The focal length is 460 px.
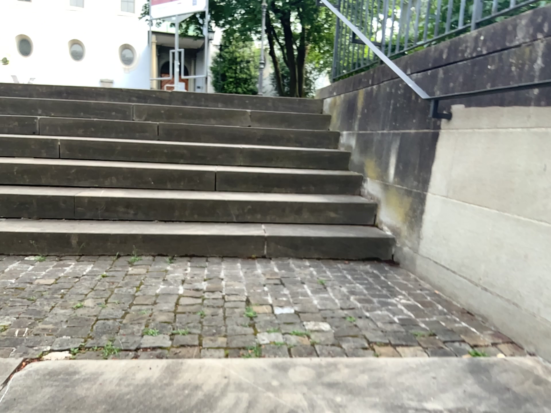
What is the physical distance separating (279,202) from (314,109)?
6.03ft

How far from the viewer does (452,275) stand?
6.78 ft

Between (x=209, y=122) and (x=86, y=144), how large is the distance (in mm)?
1071

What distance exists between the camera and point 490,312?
179 cm

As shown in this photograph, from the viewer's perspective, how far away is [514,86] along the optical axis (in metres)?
1.78

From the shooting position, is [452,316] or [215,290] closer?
[452,316]

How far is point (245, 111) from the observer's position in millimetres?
4355

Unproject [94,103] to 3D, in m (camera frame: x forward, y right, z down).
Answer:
(4.23, -1.61, -0.95)

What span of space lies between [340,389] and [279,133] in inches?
115

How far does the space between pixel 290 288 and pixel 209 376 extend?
0.91 m

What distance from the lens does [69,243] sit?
97.5 inches

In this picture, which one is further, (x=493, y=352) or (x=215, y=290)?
(x=215, y=290)

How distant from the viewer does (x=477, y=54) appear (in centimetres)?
206

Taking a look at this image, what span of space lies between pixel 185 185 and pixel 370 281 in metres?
1.39

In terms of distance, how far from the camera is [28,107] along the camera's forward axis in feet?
13.1

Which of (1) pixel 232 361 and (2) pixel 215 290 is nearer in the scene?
(1) pixel 232 361

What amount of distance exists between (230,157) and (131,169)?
747 millimetres

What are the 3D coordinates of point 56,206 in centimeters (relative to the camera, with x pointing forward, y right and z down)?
(276, -128, 0)

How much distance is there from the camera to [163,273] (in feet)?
7.65

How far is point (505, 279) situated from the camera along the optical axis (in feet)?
5.64

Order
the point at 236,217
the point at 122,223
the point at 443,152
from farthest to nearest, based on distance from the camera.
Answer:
the point at 236,217 > the point at 122,223 > the point at 443,152

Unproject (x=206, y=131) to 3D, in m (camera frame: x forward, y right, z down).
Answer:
(3.96, -0.55, -0.65)

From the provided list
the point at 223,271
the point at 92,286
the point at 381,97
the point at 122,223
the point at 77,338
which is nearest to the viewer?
the point at 77,338
